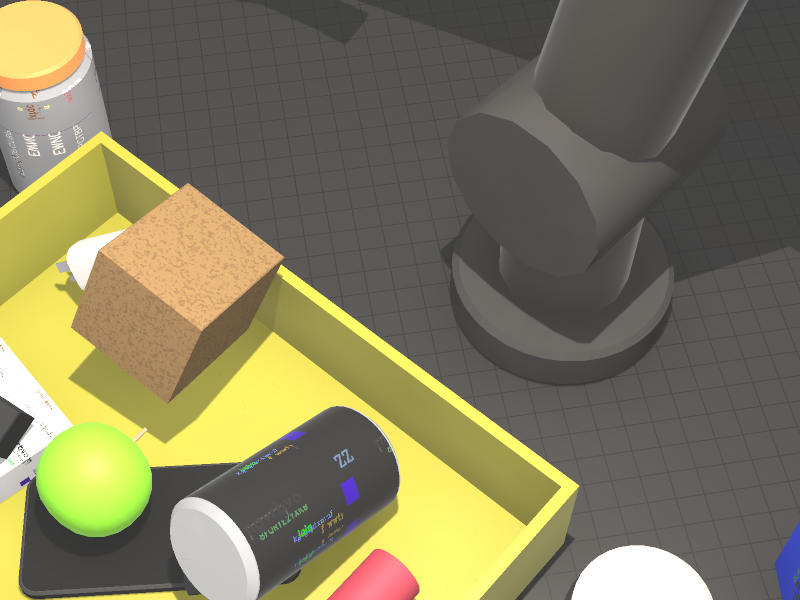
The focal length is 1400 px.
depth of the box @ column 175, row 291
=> Somewhere near 757 mm.
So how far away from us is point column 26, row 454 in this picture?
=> The camera is 811 mm from point column 26, row 454.
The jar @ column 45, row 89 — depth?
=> It's 859 mm away.
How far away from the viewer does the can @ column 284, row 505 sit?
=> Looks like 730 mm.
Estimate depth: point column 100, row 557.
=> Depth: 796 mm.
